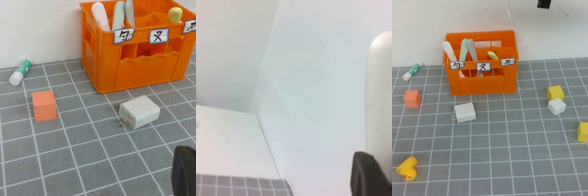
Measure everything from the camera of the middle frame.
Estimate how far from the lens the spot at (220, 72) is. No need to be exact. roughly 112 cm
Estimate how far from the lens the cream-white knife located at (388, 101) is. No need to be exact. roughly 12 cm
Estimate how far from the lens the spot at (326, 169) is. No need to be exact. roughly 56 cm
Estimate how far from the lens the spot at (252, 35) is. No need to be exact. roughly 108 cm
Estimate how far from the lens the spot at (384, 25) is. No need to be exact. roughly 44 cm
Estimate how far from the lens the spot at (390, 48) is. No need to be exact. roughly 11 cm
